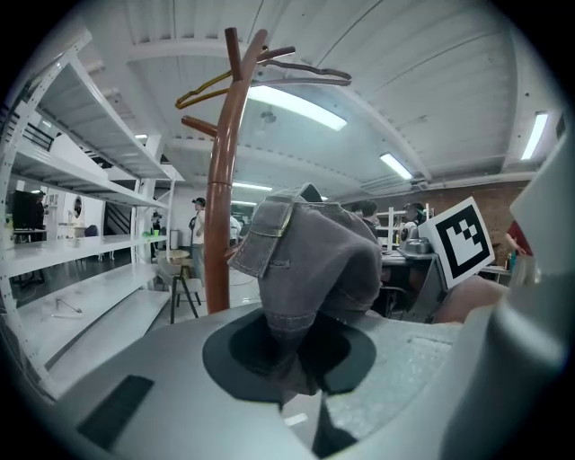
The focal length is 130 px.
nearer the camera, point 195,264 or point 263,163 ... Point 195,264
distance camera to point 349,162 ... 9.5 feet
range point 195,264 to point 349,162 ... 13.1 feet
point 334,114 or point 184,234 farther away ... Point 184,234
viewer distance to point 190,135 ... 6.4 feet
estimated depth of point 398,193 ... 11.4 feet
